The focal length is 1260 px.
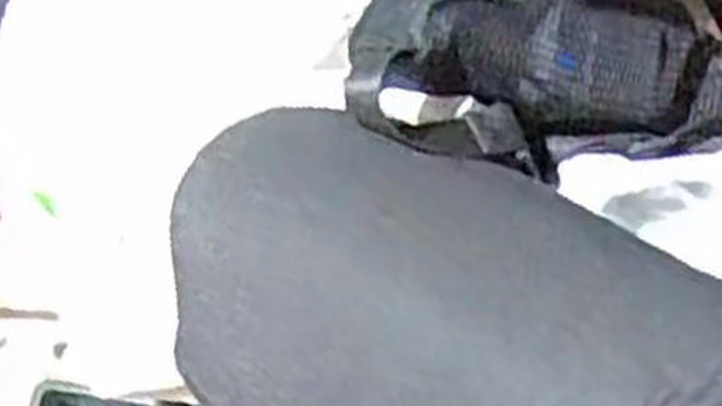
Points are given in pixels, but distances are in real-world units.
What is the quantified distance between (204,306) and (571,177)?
18.5 cm

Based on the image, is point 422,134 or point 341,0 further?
point 341,0

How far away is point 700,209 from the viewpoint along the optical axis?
62.5cm

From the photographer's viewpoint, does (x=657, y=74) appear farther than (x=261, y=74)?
No

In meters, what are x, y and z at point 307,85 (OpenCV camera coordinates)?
(-0.036, -0.079, 0.854)

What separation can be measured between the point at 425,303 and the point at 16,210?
475 millimetres

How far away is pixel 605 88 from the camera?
0.58 m

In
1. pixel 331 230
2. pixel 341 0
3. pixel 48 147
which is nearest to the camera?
pixel 331 230

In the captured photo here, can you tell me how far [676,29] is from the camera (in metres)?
0.62

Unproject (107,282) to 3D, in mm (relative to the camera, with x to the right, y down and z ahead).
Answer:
(-185, 58, 929)

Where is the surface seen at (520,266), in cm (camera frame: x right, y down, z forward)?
(6.7, 2.7, 52.9)

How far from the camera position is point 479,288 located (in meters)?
0.52

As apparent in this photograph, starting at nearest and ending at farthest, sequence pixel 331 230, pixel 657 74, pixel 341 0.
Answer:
pixel 331 230, pixel 657 74, pixel 341 0

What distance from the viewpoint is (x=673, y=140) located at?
593mm

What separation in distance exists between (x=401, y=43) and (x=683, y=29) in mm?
164

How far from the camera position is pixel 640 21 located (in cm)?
59.6

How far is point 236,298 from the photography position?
1.769 ft

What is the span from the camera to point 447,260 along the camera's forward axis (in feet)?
1.74

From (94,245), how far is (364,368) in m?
0.45

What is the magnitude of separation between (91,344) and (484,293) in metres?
0.49

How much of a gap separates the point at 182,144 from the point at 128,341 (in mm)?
160

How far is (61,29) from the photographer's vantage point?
83.9 cm

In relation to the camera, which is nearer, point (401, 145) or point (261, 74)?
point (401, 145)
